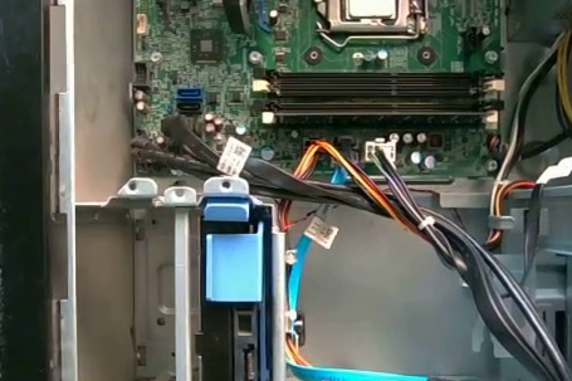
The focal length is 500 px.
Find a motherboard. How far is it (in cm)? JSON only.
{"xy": [292, 29], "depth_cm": 33.0}
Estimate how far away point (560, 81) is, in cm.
30.8
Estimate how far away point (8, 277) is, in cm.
17.5
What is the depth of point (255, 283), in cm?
19.3
